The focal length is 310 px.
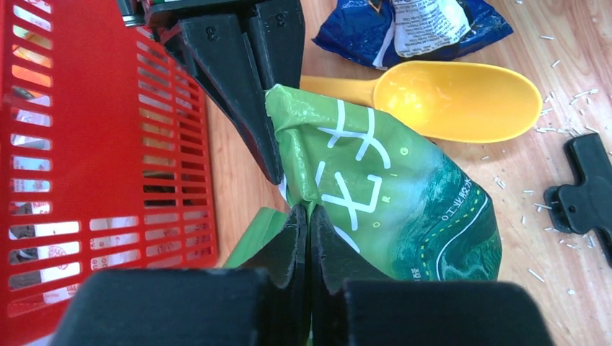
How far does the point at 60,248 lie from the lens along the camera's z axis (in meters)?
0.219

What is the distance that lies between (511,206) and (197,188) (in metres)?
0.318

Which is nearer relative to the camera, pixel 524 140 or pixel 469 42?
pixel 469 42

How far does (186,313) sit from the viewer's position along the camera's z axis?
0.100ft

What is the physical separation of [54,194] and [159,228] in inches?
3.79

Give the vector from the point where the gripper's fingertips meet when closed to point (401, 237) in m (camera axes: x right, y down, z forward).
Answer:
(0.050, 0.016, 0.019)

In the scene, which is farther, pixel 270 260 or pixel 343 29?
pixel 343 29

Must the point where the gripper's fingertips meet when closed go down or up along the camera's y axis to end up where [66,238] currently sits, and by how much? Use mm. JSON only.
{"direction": "down", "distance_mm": 28}

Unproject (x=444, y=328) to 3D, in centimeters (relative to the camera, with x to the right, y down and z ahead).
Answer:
(1.3, 1.5, 3.0)

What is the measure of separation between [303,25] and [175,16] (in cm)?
5.4

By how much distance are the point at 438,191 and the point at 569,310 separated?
6.60 inches

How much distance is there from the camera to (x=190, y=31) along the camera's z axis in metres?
0.121

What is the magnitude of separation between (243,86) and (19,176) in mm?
181

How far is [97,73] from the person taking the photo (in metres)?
0.270

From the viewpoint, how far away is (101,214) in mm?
250

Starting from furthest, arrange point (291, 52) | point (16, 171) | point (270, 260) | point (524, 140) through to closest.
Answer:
point (524, 140)
point (16, 171)
point (291, 52)
point (270, 260)

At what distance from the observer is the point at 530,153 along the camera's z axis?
0.251 meters

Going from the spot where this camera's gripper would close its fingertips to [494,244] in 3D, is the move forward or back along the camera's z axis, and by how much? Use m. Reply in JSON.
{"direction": "forward", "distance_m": 0.043}

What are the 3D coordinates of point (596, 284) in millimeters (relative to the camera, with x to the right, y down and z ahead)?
(208, 79, 226)

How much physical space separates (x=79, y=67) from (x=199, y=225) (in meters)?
0.192

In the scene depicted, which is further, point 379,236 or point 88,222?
point 88,222

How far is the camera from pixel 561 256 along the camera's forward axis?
0.236 metres

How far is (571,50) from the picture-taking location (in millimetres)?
246

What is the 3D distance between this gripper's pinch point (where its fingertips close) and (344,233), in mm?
25

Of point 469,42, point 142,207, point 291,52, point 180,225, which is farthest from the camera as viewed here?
point 180,225

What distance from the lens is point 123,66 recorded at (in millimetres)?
298

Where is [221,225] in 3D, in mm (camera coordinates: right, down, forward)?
(-112, 61, 388)
